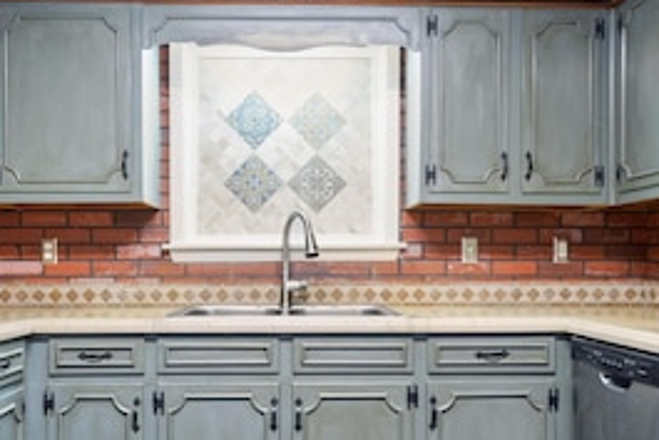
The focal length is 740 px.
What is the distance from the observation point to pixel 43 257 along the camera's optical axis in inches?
121

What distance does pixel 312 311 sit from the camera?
2946 millimetres

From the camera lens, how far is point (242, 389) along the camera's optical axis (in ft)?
8.17

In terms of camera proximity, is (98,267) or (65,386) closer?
(65,386)

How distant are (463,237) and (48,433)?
1784mm

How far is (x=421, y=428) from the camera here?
2.52 m

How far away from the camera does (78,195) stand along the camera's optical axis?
2822 millimetres

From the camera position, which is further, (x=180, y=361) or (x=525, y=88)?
(x=525, y=88)

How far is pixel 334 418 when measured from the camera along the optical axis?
2.51 metres

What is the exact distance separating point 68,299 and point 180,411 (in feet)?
2.87

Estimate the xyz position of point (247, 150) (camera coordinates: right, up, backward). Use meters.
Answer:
(-0.34, 0.28, -3.12)

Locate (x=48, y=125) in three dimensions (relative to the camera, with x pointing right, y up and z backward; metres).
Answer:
(-1.06, 0.35, -2.83)

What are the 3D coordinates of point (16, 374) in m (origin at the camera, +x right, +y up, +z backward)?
(-1.00, -0.50, -2.35)

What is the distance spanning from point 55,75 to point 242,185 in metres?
0.83

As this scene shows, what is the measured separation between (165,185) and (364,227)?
84cm

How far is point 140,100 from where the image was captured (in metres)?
2.84

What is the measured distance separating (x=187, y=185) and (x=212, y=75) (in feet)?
1.53

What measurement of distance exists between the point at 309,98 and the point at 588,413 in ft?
5.40

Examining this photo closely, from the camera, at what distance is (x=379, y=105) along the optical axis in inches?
123

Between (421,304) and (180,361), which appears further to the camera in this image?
(421,304)

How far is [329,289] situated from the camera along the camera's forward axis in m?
3.12
